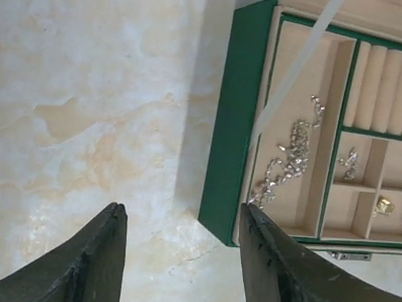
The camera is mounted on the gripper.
- What's the depth to the white ribbon @ (323, 23)? No need to be exact. Write numbers in words.
- thirty centimetres
- Say the depth of pixel (388, 139). No need to be exact. Write numbers in words.
- thirty-four centimetres
- Given 20 centimetres, is pixel (20, 82) nearer the camera than that? Answer yes or no.
- no
- Compute the depth of pixel (281, 226) in camera coordinates. No need to be exact. Write numbers in words.
- thirty-four centimetres
- Is it pixel (14, 194) or pixel (240, 289) that's farther from the camera?
- pixel (240, 289)
- From this vantage point, how far off is pixel (362, 2)? No need to be exact. Write numbers in words.
- thirty-one centimetres
- Estimate the distance from the camera to pixel (228, 173). No need to be exact. Write numbers in words.
- thirty-two centimetres
